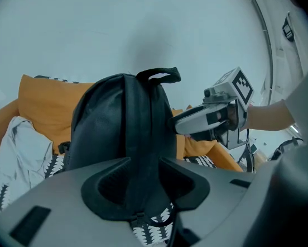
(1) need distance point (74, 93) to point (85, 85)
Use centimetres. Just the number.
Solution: 6.6
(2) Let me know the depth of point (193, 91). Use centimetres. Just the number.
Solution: 64.0
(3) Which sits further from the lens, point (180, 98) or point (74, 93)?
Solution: point (180, 98)
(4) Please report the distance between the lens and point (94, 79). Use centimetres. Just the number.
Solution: 39.2
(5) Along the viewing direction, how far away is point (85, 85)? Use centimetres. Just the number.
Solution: 29.1
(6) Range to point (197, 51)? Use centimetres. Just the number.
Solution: 46.0
